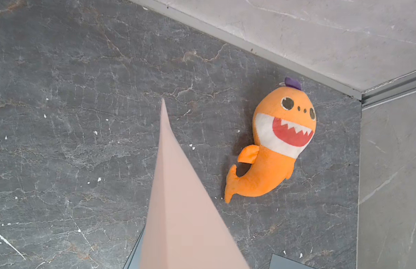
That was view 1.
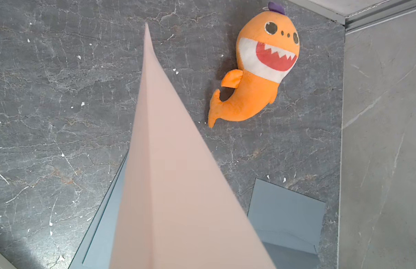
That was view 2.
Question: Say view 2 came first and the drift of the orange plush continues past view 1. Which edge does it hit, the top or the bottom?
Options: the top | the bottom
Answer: the bottom

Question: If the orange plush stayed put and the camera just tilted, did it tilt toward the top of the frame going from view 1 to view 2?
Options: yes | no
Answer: no

